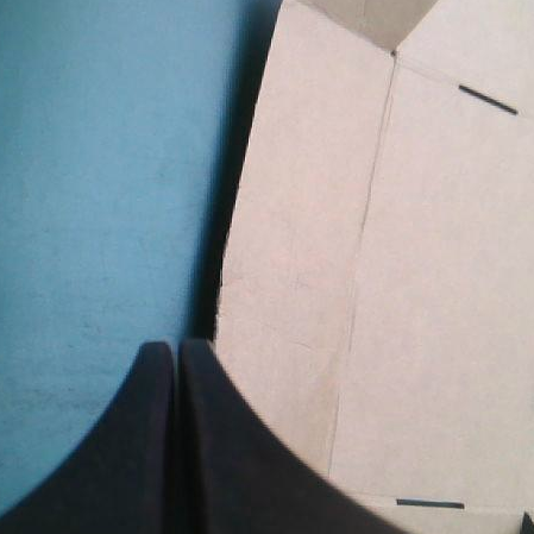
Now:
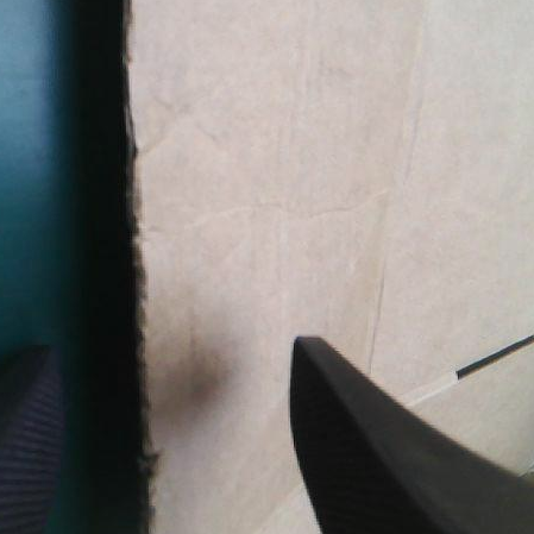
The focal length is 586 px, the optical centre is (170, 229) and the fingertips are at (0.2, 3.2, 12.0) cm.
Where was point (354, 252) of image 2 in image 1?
[314, 371]
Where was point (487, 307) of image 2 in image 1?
[416, 461]
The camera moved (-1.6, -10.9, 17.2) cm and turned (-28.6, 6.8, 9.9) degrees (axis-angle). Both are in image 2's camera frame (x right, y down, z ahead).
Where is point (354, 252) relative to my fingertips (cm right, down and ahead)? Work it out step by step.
In image 1: (314, 371)
Lens distortion: small
With the camera's turn undone = (314, 371) rotated by (28.6, -6.8, -9.9) degrees = (239, 52)
Parallax in y = 52 - 252 = -200 px
Pixels from centre = 52 - 229 = -177 px
Depth = (focal length * move down - pixels from centre * move ahead) / parallax = (586 * (-10.9) - (-177) * 17.2) / (-200) = (-6387.4 - (-3044.4)) / (-200) = -3343 / (-200) = 16.7 cm
Right of the camera = (x - centre x) * depth / focal length = (354 - 170) * 16.7 / 586 = 5.2 cm
Down from the camera = (y - centre y) * depth / focal length = (252 - 229) * 16.7 / 586 = 0.7 cm
Offset = (right, down, depth) - fingertips = (5.2, 0.7, 16.7) - (0.2, 3.2, 12.0) = (5.0, -2.5, 4.7) cm
Between the fingers? no
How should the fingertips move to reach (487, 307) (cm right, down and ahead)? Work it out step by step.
In image 1: (416, 461)
Lens distortion: small
With the camera's turn undone = (416, 461) rotated by (28.6, -6.8, -9.9) degrees = (336, 120)
Parallax in y = 120 - 307 = -187 px
Pixels from centre = 120 - 229 = -109 px
Depth = (focal length * move down - pixels from centre * move ahead) / parallax = (586 * (-10.9) - (-109) * 17.2) / (-187) = (-6387.4 - (-1874.8)) / (-187) = -4512.6 / (-187) = 24.1 cm
Right of the camera ≈ 12.8 cm
Down from the camera ≈ 3.2 cm
Offset = (right, down, depth) - fingertips = (12.8, 3.2, 24.1) - (0.2, 3.2, 12.0) = (12.6, 0.0, 12.1) cm
Between the fingers? no
